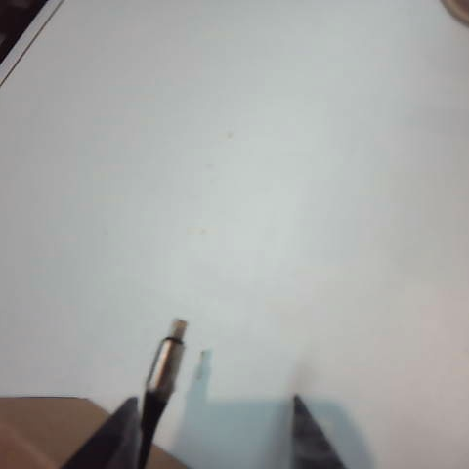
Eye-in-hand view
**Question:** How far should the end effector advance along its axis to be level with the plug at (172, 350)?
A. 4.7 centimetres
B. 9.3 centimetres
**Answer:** A. 4.7 centimetres

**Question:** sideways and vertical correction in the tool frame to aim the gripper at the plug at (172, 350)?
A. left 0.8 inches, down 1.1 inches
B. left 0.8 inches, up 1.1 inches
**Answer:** A. left 0.8 inches, down 1.1 inches

